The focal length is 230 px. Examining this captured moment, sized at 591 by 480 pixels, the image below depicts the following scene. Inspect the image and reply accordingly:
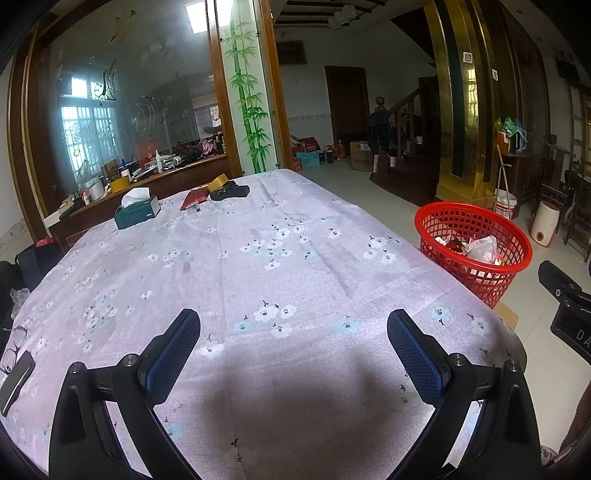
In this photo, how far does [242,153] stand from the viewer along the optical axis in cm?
109.3

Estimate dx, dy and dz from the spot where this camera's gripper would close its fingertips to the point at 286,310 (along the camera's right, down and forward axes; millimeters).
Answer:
(-8, 33, 101)

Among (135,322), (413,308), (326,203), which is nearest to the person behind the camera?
(413,308)

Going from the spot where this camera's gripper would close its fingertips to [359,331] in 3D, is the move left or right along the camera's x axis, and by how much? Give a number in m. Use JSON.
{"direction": "right", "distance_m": 0.060}

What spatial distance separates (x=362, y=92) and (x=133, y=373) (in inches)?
214.04

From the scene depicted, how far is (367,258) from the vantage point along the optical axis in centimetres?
28.2

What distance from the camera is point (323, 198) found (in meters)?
0.487

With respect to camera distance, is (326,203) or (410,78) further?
(410,78)

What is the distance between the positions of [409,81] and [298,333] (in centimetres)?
591.3

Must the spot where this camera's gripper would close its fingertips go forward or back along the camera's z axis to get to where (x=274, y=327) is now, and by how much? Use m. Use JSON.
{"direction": "forward", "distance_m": 0.083}

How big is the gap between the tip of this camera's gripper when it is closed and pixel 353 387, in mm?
87

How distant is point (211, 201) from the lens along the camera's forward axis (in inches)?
24.08

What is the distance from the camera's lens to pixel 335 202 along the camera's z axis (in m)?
0.451

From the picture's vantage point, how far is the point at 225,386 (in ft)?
0.524

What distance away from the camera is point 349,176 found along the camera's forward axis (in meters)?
3.317

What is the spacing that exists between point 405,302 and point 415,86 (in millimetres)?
5750

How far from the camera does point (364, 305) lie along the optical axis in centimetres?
21.6

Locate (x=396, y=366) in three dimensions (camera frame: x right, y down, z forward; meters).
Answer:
(0.083, 0.097, 0.150)

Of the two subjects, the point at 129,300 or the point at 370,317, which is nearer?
the point at 370,317

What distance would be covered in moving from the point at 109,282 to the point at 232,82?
1.050 metres

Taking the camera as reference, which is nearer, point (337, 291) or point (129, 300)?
point (337, 291)

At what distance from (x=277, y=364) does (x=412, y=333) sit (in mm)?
131

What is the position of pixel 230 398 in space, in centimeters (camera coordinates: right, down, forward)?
(-5.2, 12.5, 14.9)

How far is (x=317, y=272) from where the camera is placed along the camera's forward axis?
0.919 ft

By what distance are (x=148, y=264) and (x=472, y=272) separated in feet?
1.684

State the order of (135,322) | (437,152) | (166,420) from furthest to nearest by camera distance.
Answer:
(437,152)
(135,322)
(166,420)

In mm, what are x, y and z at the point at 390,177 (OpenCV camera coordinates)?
(1273, -908, 2726)
